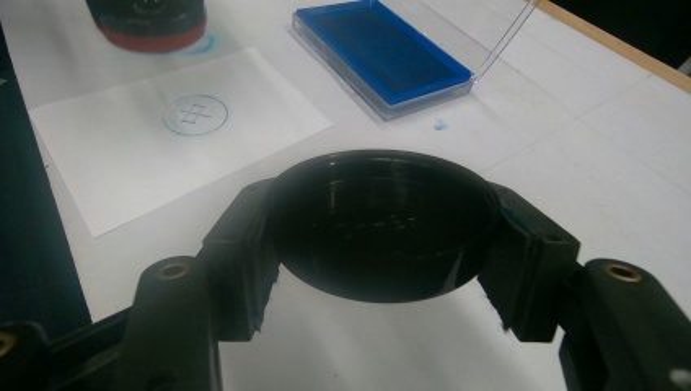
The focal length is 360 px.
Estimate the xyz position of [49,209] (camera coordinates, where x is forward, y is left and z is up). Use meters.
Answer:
(0.174, 0.146, -0.007)

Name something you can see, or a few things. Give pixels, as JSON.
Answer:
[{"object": "round black cap", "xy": [383, 224]}]

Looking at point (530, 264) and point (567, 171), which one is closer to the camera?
point (530, 264)

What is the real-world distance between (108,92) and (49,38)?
0.079 metres

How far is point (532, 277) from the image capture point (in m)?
0.076

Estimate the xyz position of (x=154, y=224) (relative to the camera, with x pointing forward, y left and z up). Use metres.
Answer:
(0.175, 0.095, -0.014)

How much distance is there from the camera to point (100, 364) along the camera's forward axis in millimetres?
61

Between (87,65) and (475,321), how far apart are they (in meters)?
0.290

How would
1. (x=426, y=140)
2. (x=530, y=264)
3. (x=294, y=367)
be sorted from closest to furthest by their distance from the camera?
(x=530, y=264)
(x=294, y=367)
(x=426, y=140)

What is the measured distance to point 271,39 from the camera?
0.292 metres

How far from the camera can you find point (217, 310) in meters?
0.071

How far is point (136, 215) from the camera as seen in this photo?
177mm

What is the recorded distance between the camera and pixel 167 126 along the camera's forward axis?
216 mm

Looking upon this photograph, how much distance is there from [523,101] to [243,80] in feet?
0.731

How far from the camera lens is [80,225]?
6.66 inches

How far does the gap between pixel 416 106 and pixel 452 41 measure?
12.5 cm

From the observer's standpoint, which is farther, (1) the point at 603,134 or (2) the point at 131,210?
(1) the point at 603,134

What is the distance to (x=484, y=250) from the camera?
0.088 metres
